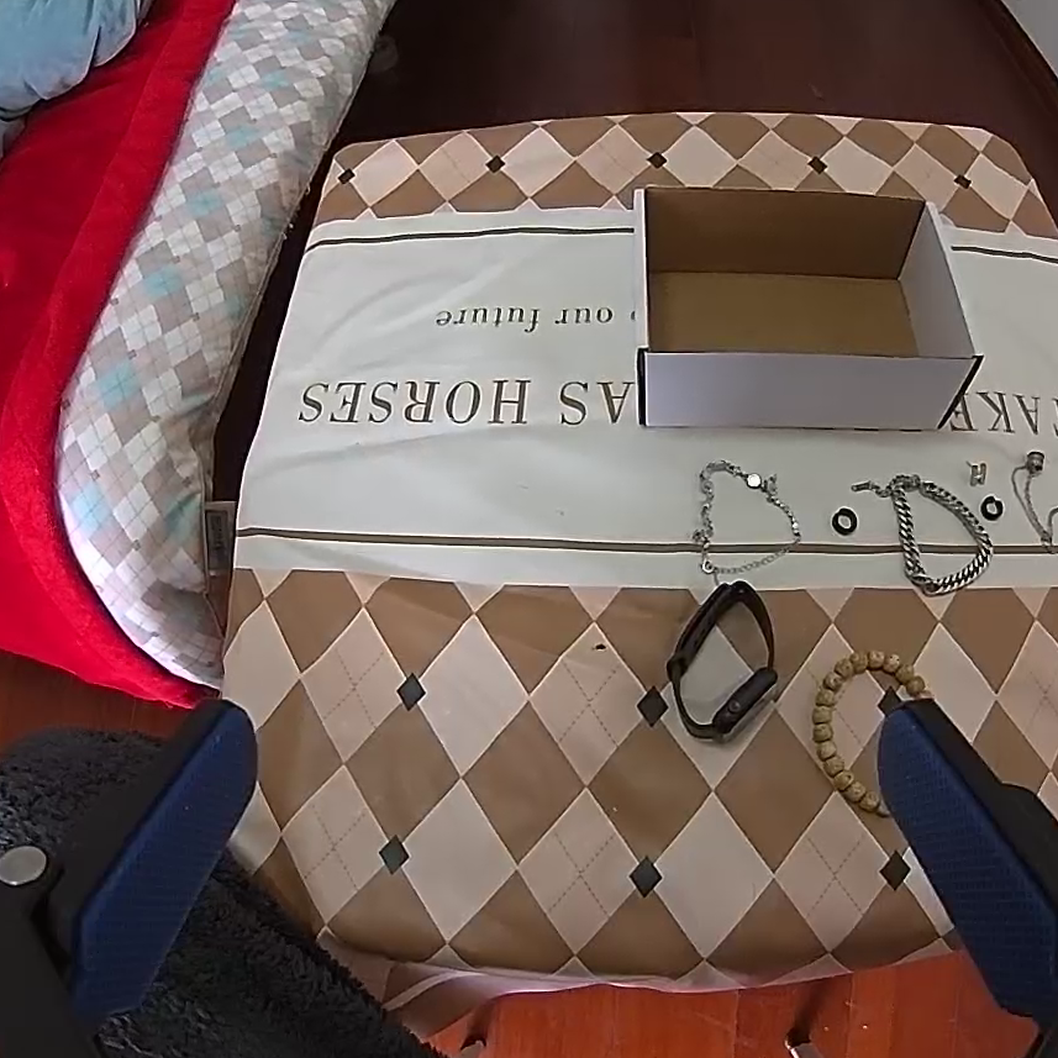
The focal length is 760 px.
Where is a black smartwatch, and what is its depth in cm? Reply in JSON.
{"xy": [740, 594], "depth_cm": 36.6}
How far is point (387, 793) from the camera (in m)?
0.342
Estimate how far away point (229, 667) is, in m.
0.376
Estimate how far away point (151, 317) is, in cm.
47.8
